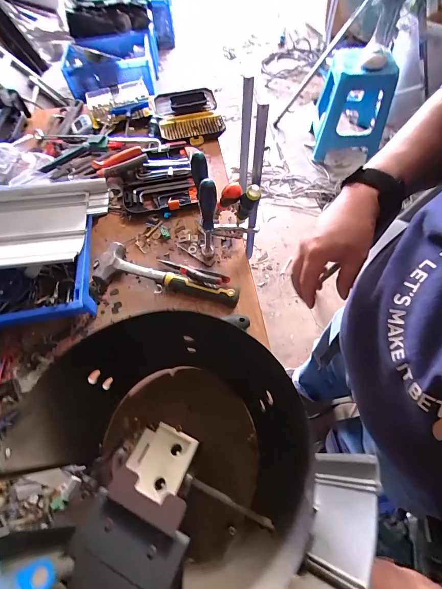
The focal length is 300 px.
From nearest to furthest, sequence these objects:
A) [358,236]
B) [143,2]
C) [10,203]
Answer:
[358,236] < [10,203] < [143,2]

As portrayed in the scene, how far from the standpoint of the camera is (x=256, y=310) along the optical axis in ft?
1.931

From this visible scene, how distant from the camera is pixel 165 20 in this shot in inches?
73.39

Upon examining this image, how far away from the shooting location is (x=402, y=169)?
12.93 inches

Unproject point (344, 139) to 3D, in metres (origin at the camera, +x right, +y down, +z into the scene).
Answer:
(0.636, -0.803, 1.497)

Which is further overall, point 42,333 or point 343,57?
point 343,57

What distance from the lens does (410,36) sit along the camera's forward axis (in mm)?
1256

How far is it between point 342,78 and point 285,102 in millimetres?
514

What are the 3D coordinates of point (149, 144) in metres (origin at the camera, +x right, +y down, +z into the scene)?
(-0.192, -0.405, 0.771)

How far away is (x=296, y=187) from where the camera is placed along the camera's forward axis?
1524mm

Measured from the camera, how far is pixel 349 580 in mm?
243

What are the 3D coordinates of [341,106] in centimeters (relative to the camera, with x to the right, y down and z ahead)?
(57.4, -90.3, 137.7)

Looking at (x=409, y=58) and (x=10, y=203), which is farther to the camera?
(x=409, y=58)

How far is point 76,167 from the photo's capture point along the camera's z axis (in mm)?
731

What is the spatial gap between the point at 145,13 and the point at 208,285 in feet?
6.732

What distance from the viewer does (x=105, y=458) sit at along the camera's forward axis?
1.604 feet

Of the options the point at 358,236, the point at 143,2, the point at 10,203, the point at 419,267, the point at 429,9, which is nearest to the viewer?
the point at 419,267

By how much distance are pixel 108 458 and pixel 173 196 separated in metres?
0.542

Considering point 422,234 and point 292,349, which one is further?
point 292,349

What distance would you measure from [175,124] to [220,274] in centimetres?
48.3

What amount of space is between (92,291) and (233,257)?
0.302 meters

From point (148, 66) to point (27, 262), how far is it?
1.801 metres

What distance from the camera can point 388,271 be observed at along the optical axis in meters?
0.296
